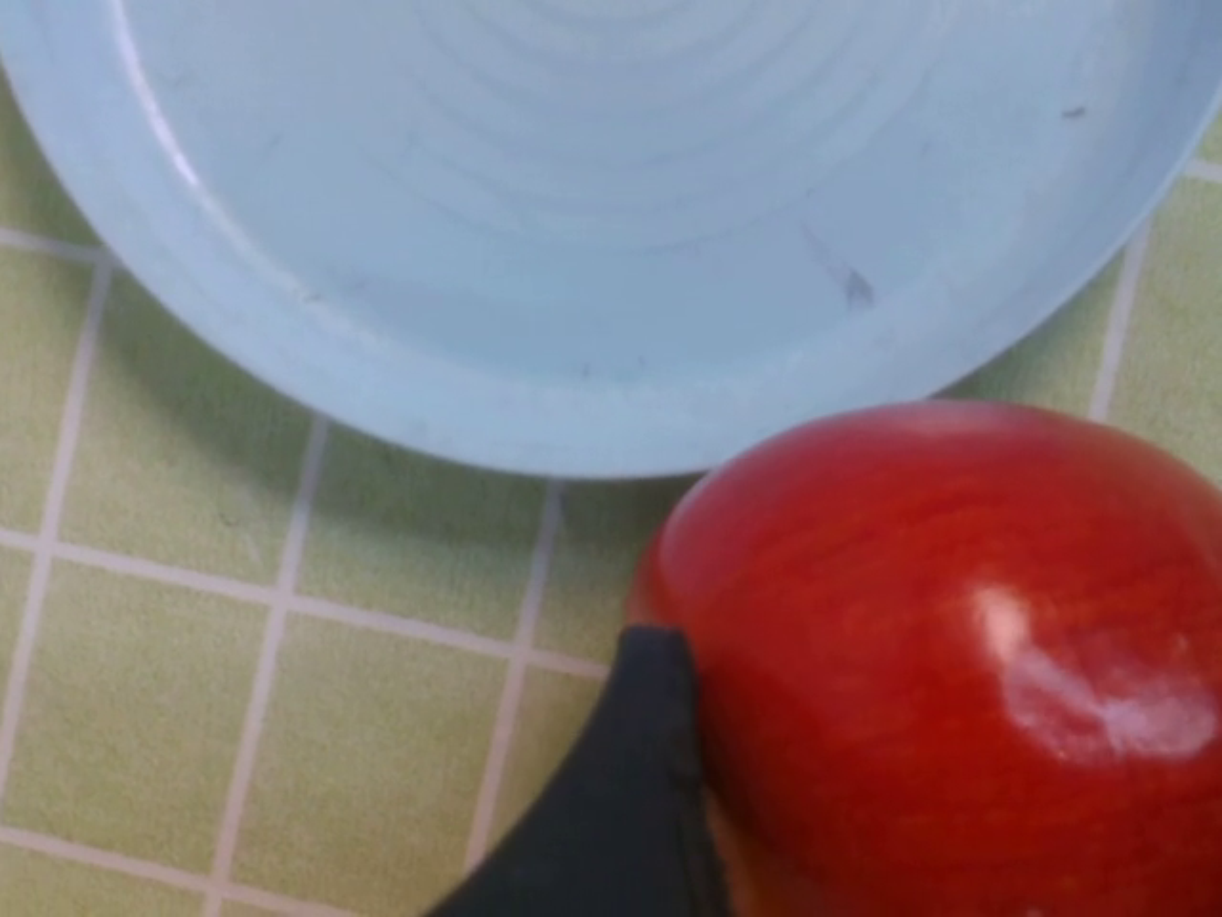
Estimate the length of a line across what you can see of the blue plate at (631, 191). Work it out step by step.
Physical span ≈ 14.9 cm
Edges: (104, 239), (1125, 239)
Span in pixels = 1125 − 104 = 1021 px
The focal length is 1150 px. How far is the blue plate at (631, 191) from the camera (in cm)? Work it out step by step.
Depth = focal length × physical span / span in pixels = 1150 × 14.9 / 1021 = 16.8 cm
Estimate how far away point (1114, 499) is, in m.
0.106
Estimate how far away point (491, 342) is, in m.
0.182
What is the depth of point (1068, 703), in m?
0.097
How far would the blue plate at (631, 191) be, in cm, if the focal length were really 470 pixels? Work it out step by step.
Depth = focal length × physical span / span in pixels = 470 × 14.9 / 1021 = 6.9 cm
